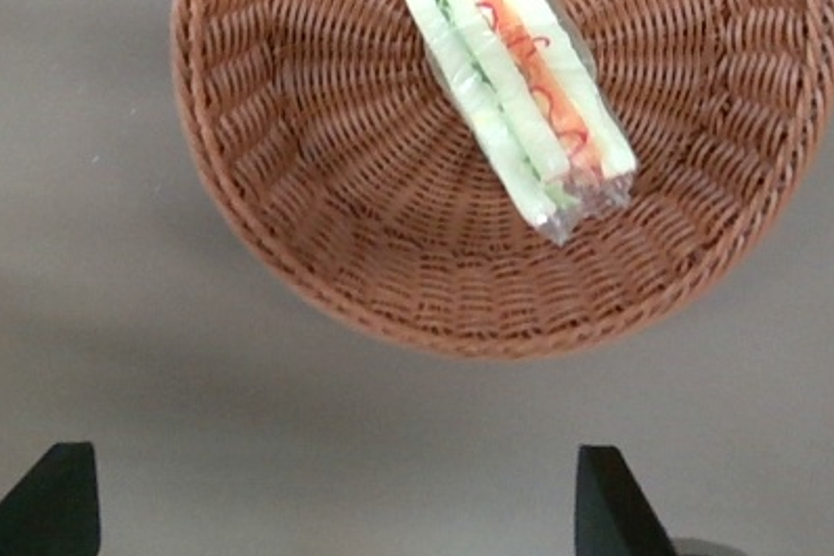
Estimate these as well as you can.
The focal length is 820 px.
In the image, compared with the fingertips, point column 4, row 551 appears lower.
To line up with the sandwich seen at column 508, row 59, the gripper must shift right.
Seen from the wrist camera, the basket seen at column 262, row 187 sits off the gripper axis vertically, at 0.017 m up.
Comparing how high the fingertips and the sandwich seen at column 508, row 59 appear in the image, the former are lower.
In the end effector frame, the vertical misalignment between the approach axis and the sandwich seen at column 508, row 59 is 0.078 m up.
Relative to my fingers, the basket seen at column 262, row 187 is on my left.
